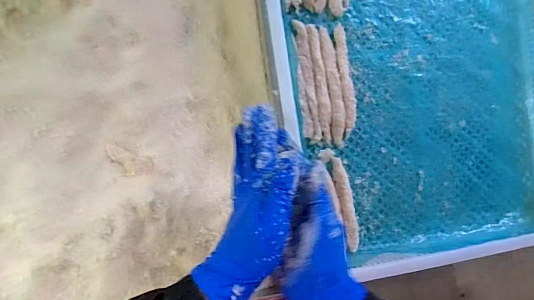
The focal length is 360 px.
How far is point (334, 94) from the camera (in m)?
0.477
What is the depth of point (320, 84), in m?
0.472
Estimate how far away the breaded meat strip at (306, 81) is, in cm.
47.5
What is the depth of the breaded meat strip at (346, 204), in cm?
48.9
